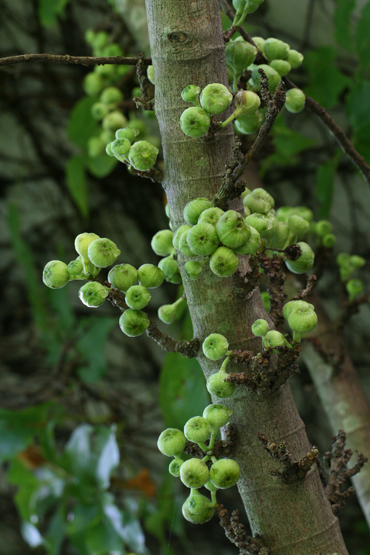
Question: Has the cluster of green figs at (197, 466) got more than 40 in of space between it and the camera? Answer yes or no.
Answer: No

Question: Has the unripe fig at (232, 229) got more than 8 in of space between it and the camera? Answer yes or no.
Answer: Yes

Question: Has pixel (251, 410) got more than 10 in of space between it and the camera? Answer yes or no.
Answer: Yes

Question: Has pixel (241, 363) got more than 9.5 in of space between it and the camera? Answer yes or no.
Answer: Yes

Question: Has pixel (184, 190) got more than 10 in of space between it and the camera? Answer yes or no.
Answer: Yes

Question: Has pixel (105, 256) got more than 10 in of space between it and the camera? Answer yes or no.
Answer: Yes

